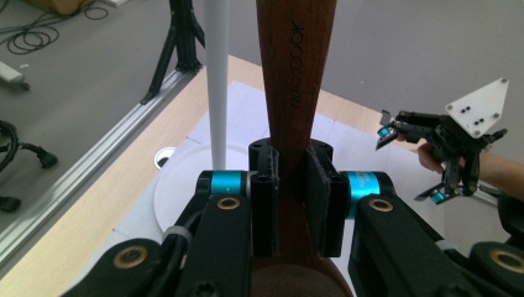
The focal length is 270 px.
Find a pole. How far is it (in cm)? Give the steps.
Pixel: (218, 79)
Edge pixels: (208, 84), (228, 84)
Size in the image = 228 − 208 = 20 px
Real size ≈ 1.7 cm
Distance from the camera = focal length × real size ÷ size in the image = 270 × 1.7 ÷ 20 = 22.9 cm
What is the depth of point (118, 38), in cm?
160.9
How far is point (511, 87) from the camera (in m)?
1.898
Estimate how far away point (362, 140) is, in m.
0.577
